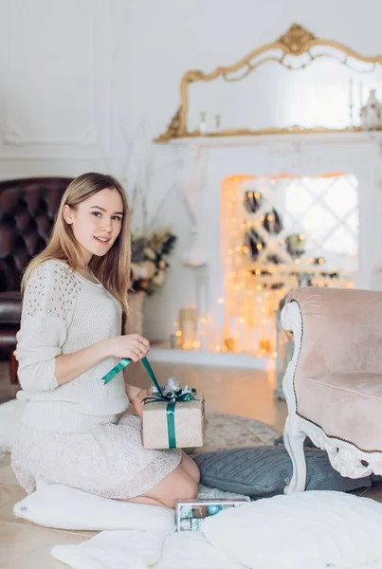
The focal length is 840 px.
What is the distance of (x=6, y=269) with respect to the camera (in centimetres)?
443

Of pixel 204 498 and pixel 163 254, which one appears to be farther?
pixel 163 254

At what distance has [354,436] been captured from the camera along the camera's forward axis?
85.0 inches

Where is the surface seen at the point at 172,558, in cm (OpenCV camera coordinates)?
(-5, 66, 201)

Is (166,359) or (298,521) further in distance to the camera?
(166,359)

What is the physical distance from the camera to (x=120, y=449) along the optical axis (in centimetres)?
228

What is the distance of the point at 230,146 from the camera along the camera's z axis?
515 cm

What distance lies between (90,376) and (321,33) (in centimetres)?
332

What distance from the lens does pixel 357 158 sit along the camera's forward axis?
4.86m

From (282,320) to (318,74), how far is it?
2.79m

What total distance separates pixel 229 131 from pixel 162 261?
0.91 m

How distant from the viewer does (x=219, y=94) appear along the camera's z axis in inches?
204

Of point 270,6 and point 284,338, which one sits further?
point 270,6

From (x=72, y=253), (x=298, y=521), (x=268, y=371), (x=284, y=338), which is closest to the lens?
(x=298, y=521)

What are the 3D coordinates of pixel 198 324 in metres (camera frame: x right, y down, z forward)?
(0.05, 0.26, 5.34)

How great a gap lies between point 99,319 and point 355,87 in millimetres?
3069

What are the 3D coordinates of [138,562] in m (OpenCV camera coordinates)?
(-0.12, 0.65, 1.95)

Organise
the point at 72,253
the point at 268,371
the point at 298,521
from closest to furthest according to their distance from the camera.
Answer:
the point at 298,521 → the point at 72,253 → the point at 268,371

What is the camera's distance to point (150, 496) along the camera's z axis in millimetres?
2281

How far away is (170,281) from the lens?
18.0ft

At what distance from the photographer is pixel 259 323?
5.34 m

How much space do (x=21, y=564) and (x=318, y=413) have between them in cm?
89

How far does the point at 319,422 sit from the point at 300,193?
3063mm
